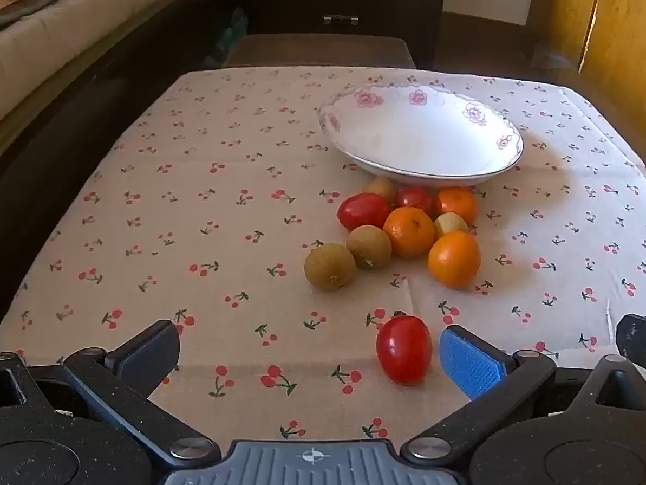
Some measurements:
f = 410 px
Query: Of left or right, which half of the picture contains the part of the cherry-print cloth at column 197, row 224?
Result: Left
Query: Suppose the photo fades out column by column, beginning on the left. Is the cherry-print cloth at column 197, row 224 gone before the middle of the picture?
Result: Yes
